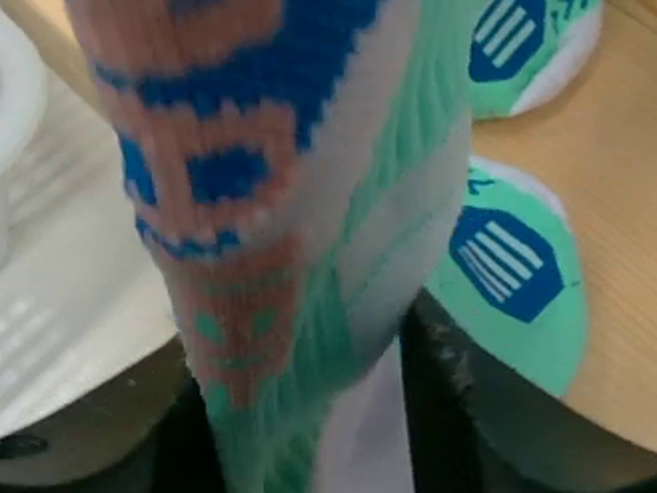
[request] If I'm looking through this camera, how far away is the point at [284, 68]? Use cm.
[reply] Somewhere near 6.6 cm.
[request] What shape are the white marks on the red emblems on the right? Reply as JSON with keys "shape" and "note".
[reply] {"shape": "stripes", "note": "the emblems are dark blue, not red"}
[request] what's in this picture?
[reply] A close-up of a patterned knit sock between dark gripper fingers, with mint green fabric pieces bearing dark blue striped emblems on a wood-look surface behind it.
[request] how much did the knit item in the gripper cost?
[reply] Can't tell its price from the photo.
